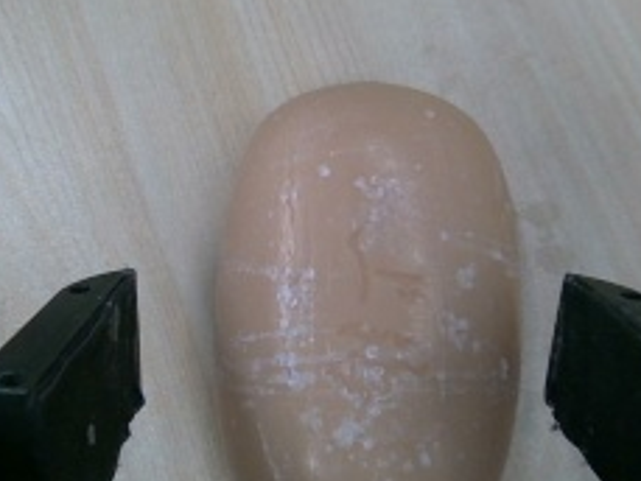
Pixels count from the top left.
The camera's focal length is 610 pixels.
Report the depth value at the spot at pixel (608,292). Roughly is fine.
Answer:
3 in
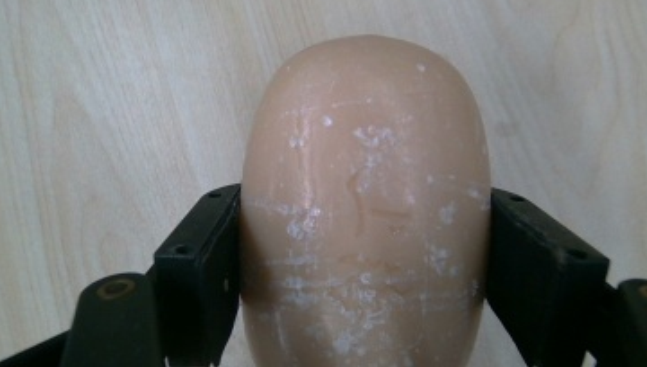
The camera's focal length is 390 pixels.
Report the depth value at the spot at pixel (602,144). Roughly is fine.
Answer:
5 in
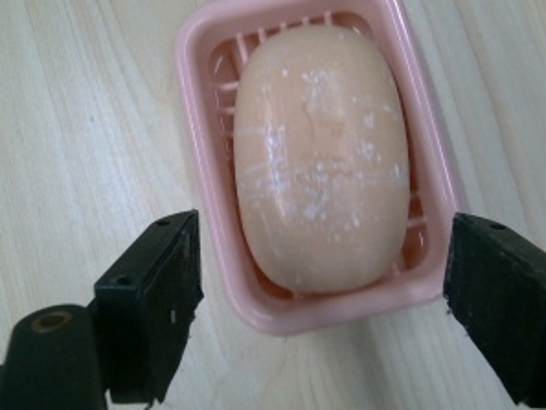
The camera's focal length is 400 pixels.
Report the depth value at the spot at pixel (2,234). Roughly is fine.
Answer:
7 in
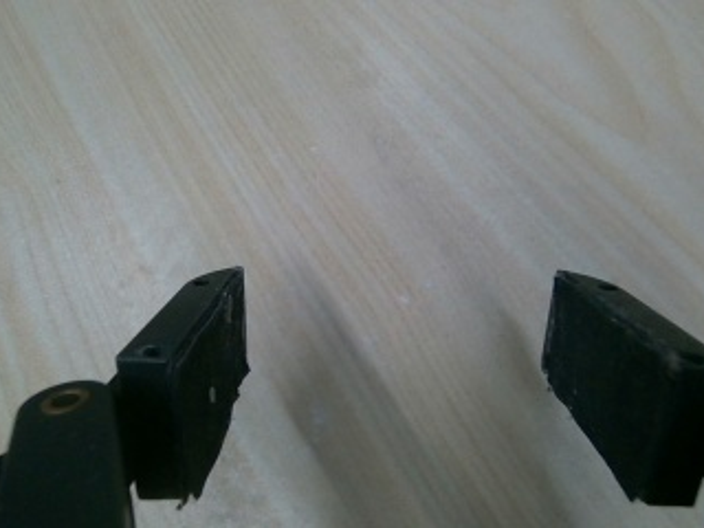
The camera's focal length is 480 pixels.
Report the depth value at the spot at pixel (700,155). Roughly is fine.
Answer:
5 in
